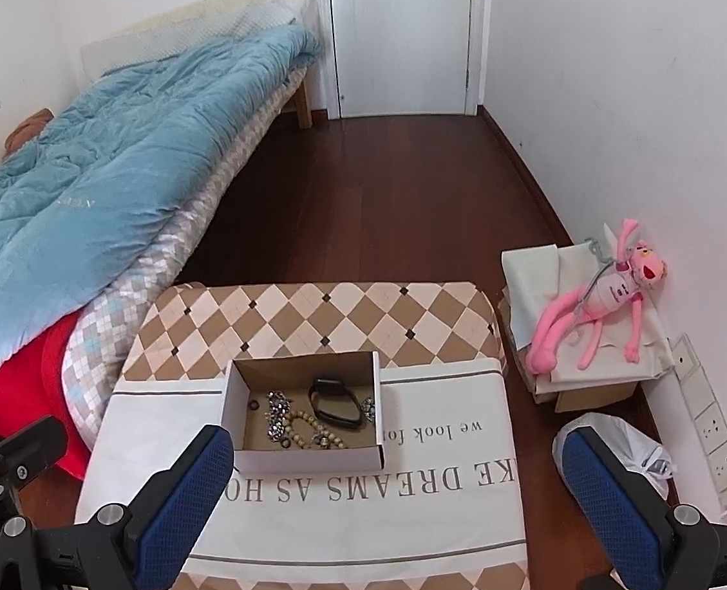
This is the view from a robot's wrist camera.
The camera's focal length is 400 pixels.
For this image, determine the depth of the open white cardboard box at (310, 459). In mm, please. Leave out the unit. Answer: 392
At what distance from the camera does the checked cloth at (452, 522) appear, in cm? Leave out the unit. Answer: 36.8
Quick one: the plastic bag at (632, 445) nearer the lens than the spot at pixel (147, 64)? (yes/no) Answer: yes
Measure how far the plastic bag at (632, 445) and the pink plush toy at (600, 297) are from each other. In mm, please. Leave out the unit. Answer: 354
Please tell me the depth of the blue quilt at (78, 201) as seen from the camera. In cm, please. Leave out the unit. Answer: 60.8
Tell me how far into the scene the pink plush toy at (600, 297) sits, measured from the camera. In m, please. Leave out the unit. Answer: 0.813
